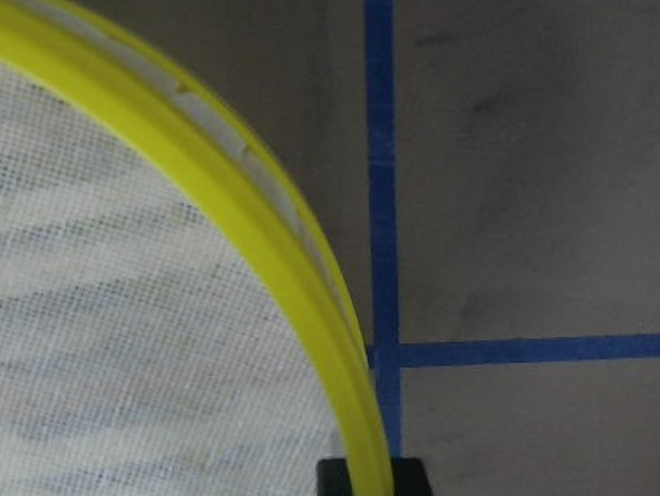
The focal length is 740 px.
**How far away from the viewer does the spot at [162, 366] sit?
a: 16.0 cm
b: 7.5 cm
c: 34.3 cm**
a

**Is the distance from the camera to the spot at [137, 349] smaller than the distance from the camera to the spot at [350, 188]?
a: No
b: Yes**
b

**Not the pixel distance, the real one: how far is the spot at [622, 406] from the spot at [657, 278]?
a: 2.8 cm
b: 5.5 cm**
b

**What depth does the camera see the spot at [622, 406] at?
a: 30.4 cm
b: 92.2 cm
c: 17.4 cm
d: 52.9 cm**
a

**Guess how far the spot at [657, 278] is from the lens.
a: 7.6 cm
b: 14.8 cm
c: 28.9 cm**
c

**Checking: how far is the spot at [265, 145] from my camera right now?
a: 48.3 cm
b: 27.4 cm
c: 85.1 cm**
b

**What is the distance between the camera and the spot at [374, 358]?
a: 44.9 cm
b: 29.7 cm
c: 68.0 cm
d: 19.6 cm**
b

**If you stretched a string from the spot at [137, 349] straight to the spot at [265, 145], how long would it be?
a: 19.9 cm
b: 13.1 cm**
b

